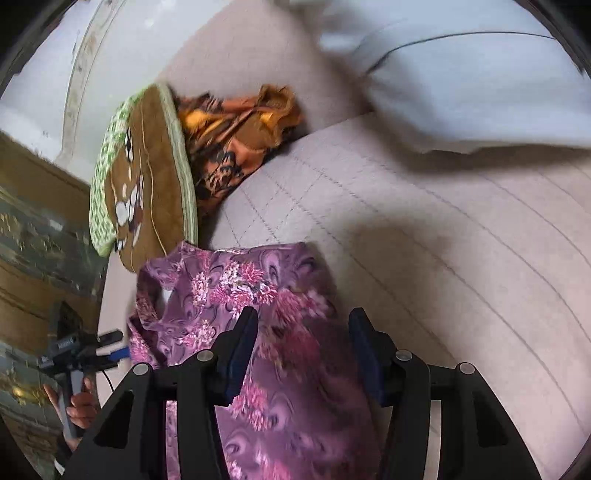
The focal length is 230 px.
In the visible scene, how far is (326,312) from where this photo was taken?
123 mm

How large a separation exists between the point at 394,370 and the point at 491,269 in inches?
2.96

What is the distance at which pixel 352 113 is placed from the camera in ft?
0.639

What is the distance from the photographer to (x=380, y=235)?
13.4 centimetres

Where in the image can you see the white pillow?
[461,81]

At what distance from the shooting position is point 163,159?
0.213 metres

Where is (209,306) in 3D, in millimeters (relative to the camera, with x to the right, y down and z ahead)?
(-76, 47, 182)

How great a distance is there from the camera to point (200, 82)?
20.0 cm

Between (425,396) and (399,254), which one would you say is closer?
(425,396)

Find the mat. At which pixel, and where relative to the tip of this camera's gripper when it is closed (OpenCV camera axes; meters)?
(147,177), offset (-0.198, -0.134, 0.109)

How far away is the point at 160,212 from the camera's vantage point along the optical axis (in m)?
0.224

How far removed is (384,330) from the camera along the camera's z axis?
0.362ft

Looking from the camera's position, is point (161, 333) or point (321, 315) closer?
point (321, 315)

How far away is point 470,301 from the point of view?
8.9 cm

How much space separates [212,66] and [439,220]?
0.918 feet

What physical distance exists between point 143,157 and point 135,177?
14.7 cm

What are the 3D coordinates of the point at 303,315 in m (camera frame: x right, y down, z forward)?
(0.003, 0.036, 0.126)

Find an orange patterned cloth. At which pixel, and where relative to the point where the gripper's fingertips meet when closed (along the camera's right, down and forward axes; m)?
(236, 136), offset (-0.067, -0.160, 0.086)

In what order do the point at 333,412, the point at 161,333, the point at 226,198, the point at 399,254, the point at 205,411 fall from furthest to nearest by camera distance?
the point at 226,198 → the point at 161,333 → the point at 399,254 → the point at 333,412 → the point at 205,411

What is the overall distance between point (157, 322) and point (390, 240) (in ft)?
0.740
